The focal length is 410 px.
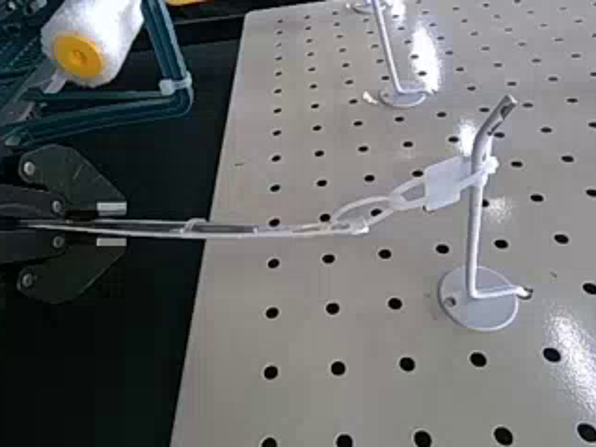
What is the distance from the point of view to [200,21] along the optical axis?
53.2cm

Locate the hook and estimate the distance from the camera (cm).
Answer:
(475, 231), 15.3 cm

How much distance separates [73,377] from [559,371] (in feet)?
0.758

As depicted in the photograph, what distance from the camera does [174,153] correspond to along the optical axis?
33.2 cm

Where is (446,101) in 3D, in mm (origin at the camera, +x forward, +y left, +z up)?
(293, -107, 88)

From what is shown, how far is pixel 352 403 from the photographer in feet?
0.534

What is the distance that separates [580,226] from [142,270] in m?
0.248

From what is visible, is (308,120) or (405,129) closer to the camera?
(405,129)

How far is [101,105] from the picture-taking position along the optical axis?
25.7cm

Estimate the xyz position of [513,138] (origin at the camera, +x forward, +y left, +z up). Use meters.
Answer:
(0.258, -0.136, 0.054)

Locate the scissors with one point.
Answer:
(194,226)

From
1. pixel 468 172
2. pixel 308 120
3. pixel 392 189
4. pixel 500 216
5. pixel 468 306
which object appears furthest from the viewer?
pixel 308 120

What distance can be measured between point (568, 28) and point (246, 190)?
31.0cm

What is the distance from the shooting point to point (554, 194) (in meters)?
0.223

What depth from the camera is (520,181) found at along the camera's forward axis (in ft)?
0.763

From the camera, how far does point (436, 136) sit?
268mm

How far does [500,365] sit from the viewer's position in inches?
6.54

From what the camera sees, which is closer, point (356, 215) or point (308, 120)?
point (356, 215)

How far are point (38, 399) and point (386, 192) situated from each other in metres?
0.220
